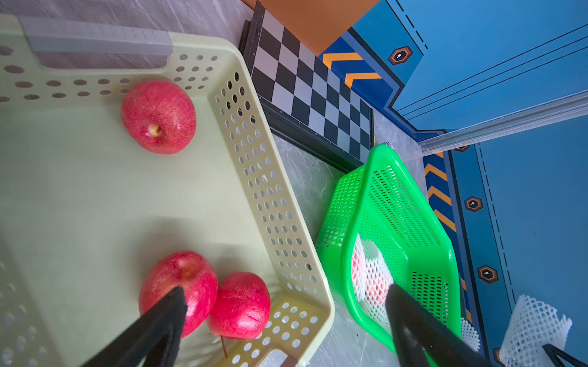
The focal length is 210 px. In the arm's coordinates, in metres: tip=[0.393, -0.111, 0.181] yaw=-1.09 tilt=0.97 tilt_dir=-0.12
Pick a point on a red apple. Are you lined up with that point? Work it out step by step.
Red apple: pixel (158, 113)
Where the gripper would land if it went straight down: (209, 272)
Error right in the picture ≈ -0.054 m
Error up in the picture ≈ 0.121 m
Picture right, in the arm's axes = (cos(yaw), sin(yaw)) = (cos(-1.09), sin(-1.09)) = (0.462, -0.887)
Picture up, in the arm's axes = (-sin(yaw), cos(yaw)) = (0.887, 0.462)
Move = error right × picture right + error up × picture up = -0.054 × (0.462, -0.887) + 0.121 × (0.887, 0.462) = (0.082, 0.104) m
Target = tip + move = (0.393, -0.111) + (0.082, 0.104) = (0.475, -0.007) m
Length of the move = √(0.082² + 0.104²) = 0.132 m
Lined up (within 0.02 m)? 0.132 ≥ 0.02, so no
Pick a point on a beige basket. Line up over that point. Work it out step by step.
Beige basket: pixel (105, 205)
Where the gripper would land if it went straight down: (209, 272)
Error right in the picture ≈ -0.077 m
Error up in the picture ≈ 0.053 m
Picture right, in the arm's axes = (cos(yaw), sin(yaw)) = (cos(-1.09), sin(-1.09)) = (0.462, -0.887)
Picture up, in the arm's axes = (-sin(yaw), cos(yaw)) = (0.887, 0.462)
Move = error right × picture right + error up × picture up = -0.077 × (0.462, -0.887) + 0.053 × (0.887, 0.462) = (0.011, 0.093) m
Target = tip + move = (0.393, -0.111) + (0.011, 0.093) = (0.404, -0.018) m
Length of the move = √(0.011² + 0.093²) = 0.094 m
Lined up already (within 0.02 m)? 0.094 ≥ 0.02, so no
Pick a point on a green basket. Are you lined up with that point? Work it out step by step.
Green basket: pixel (378, 207)
Where the gripper would land if it went straight down: (209, 272)
Error right in the picture ≈ 0.368 m
Error up in the picture ≈ 0.091 m
Picture right, in the arm's axes = (cos(yaw), sin(yaw)) = (cos(-1.09), sin(-1.09)) = (0.462, -0.887)
Picture up, in the arm's axes = (-sin(yaw), cos(yaw)) = (0.887, 0.462)
Move = error right × picture right + error up × picture up = 0.368 × (0.462, -0.887) + 0.091 × (0.887, 0.462) = (0.251, -0.284) m
Target = tip + move = (0.393, -0.111) + (0.251, -0.284) = (0.644, -0.395) m
Length of the move = √(0.251² + (-0.284)²) = 0.379 m
Lined up (within 0.02 m)? 0.379 ≥ 0.02, so no
